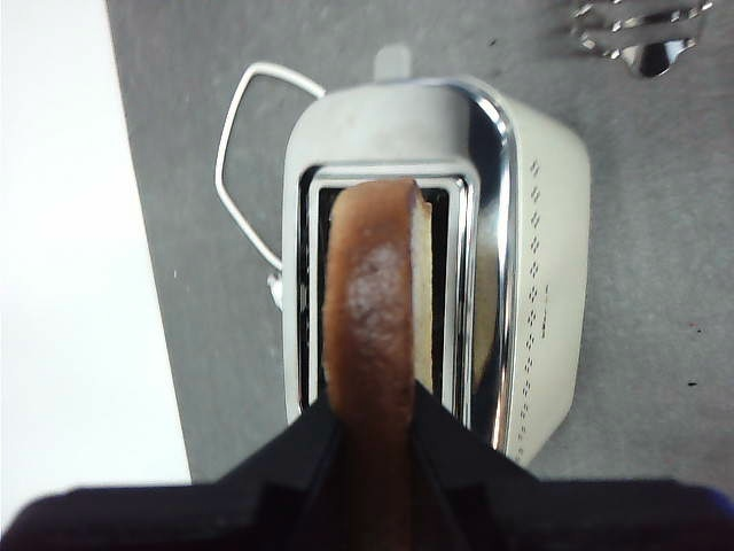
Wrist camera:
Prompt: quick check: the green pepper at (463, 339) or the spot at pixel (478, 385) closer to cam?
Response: No green pepper in this image.

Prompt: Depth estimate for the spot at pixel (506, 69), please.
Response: 42.7 centimetres.

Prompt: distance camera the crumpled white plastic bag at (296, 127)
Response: Not in frame.

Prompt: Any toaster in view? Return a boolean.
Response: True

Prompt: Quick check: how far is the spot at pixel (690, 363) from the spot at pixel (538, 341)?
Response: 15.5 centimetres.

